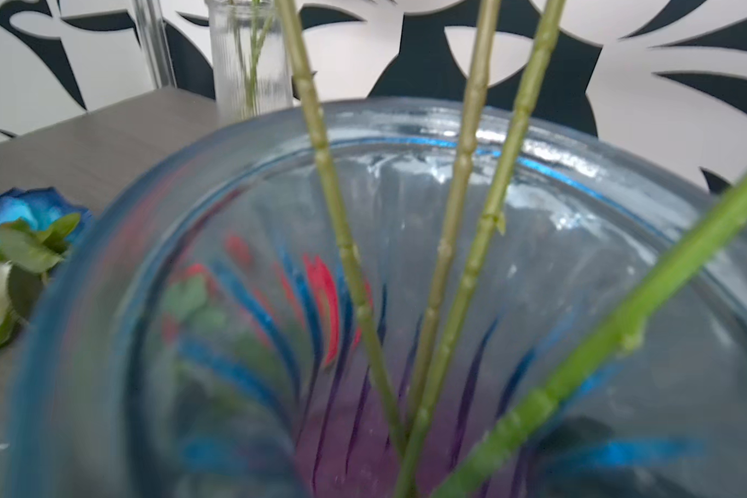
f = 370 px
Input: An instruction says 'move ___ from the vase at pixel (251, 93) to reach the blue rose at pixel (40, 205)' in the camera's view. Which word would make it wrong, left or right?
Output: right
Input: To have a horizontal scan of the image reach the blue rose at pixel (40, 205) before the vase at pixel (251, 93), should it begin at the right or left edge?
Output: left
